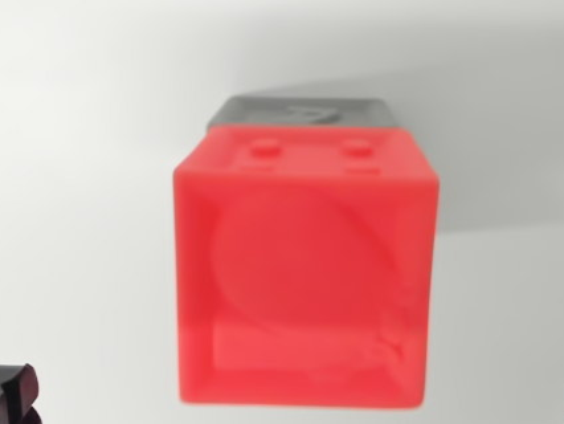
proximity winner the translucent red plastic cube at x=302, y=273 vs pixel x=224, y=411 ... The translucent red plastic cube at x=302, y=273
camera-to-dark grey cube at x=302, y=109 distance ... 22.0 centimetres
pixel x=219, y=342 distance from viewpoint ... 14.8 centimetres
estimated depth of the plain white worktop at x=44, y=88 ... 23.9 centimetres
camera-to-pixel x=438, y=60 distance ... 22.8 centimetres
the plain white worktop at x=44, y=88 / the translucent red plastic cube at x=302, y=273 distance ... 14.1 centimetres
pixel x=478, y=93 depth value ... 23.0 centimetres
pixel x=262, y=400 depth from viewpoint ... 15.1 centimetres
